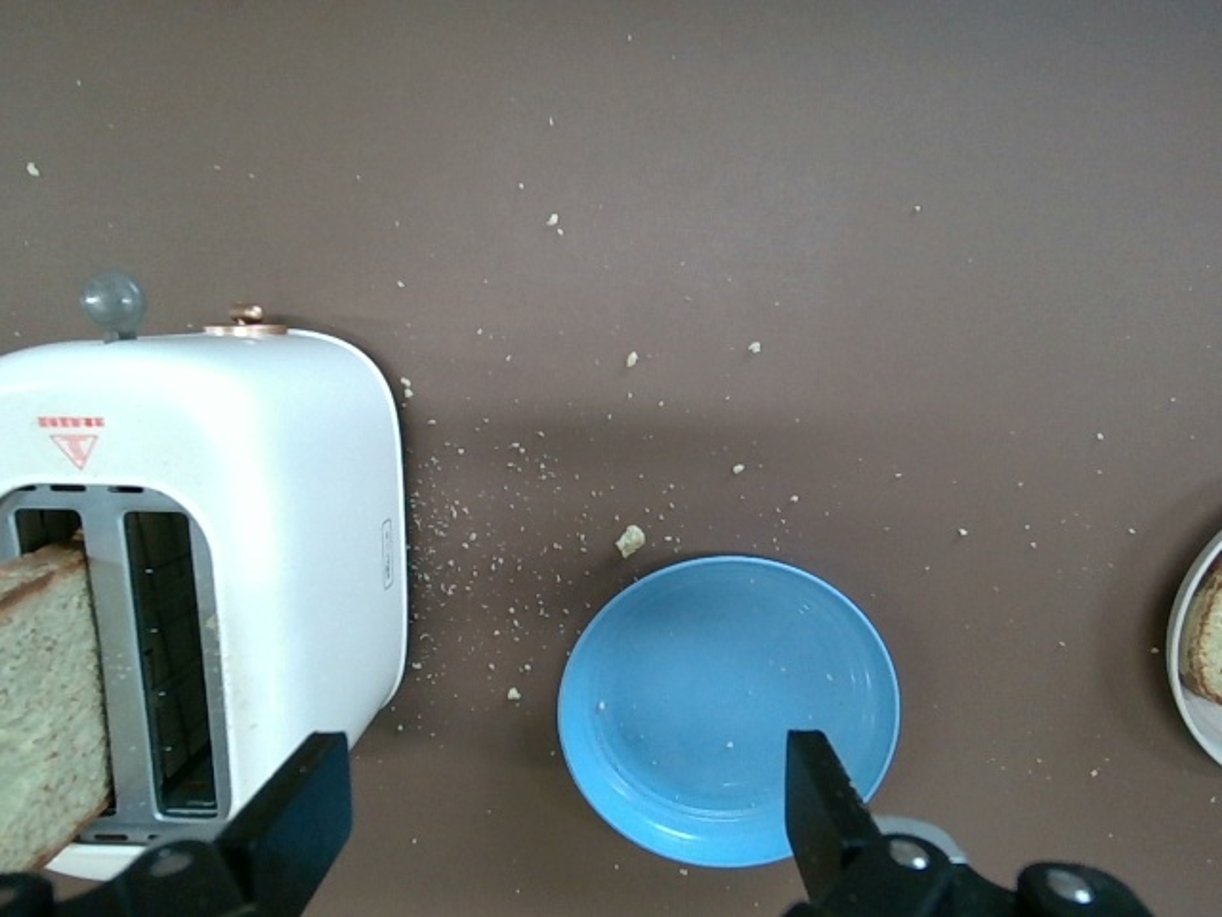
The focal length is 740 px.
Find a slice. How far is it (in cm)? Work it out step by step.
Location: (52, 715)
Edges: (55, 545), (55, 854)
Span in the image = 854 - 545 = 309 px
Actual span ≈ 11.4 cm
Distance from the camera = focal length * actual span / span in the image = 740 * 11.4 / 309 = 27.3 cm
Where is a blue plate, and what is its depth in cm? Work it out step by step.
Location: (718, 654)
Edges: (593, 804), (861, 611)
Span in the image = sqrt((861 - 593)^2 + (804 - 611)^2) = 330 px
Actual span ≈ 19.6 cm
Distance from the camera = focal length * actual span / span in the image = 740 * 19.6 / 330 = 44.0 cm
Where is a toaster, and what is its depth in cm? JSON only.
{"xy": [222, 463], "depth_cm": 26.8}
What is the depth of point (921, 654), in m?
0.443
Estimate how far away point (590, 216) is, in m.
0.399
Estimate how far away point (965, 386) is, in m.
0.411
